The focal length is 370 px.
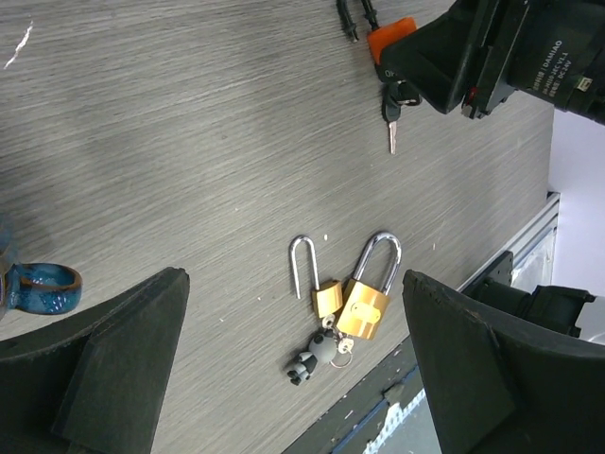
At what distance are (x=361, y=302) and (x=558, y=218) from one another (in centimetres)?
58.6

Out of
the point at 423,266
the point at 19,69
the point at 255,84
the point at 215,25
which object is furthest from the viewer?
the point at 423,266

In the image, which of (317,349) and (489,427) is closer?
(489,427)

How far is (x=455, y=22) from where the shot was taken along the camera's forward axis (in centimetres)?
23.2

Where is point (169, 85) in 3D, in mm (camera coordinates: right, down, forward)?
(-80, -86, 220)

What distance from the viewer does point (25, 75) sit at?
0.18 metres

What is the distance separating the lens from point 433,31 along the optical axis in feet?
0.82

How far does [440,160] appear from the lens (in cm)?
42.2

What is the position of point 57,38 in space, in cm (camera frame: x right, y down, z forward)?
(-12.2, -9.4, 18.2)

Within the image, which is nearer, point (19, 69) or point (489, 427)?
point (489, 427)

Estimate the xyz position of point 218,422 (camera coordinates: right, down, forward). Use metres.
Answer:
(-0.069, 0.158, 0.302)

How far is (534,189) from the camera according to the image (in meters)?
0.62

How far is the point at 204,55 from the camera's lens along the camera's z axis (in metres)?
0.23

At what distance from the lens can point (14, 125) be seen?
0.588 feet

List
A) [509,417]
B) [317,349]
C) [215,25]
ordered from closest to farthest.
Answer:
[509,417], [215,25], [317,349]

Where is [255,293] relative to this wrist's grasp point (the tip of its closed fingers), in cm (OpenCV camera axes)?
(-3.5, 3.3, 14.7)

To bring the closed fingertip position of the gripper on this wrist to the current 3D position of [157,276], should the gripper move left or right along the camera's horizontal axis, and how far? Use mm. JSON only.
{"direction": "left", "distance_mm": 46}

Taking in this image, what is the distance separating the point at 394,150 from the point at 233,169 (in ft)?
0.58

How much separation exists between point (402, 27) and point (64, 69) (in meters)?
0.23

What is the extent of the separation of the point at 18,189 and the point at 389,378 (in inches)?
16.63

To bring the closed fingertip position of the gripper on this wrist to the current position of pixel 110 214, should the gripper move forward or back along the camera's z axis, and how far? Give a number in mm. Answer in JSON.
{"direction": "forward", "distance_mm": 66}

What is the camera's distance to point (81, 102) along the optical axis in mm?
194

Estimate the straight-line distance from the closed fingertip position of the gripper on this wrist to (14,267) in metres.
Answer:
0.12

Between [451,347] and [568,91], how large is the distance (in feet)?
0.60

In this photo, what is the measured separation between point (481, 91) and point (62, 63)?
238 mm

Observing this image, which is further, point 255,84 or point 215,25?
point 255,84

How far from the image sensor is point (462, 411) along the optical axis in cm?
9.5
